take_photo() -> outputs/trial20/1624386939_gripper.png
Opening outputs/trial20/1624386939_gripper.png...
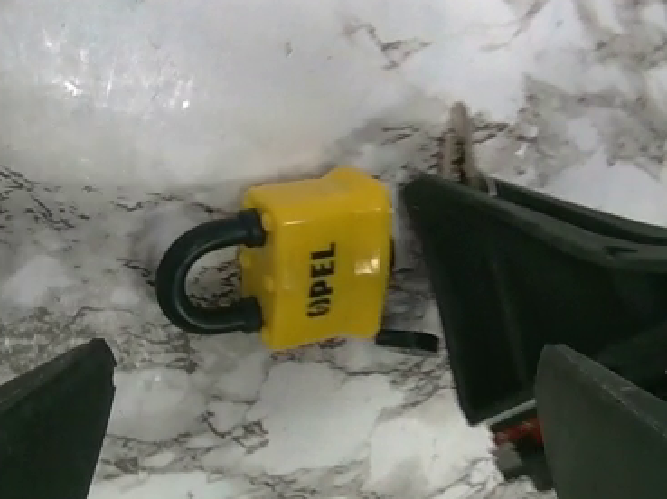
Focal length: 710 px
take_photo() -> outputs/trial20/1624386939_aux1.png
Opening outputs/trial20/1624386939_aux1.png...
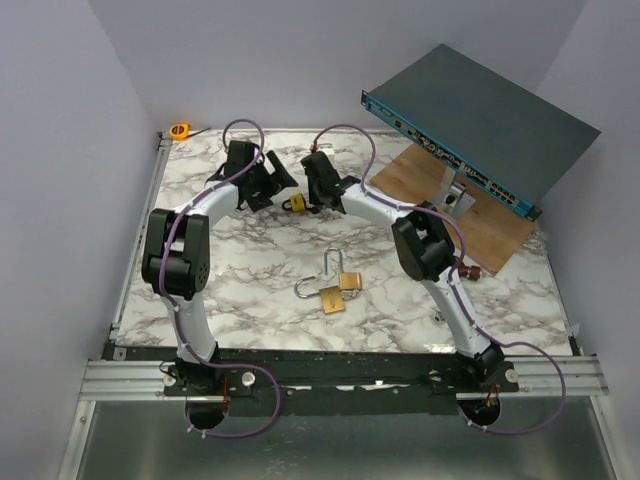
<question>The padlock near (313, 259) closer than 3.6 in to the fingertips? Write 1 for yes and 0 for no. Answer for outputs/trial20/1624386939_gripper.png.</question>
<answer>1.</answer>
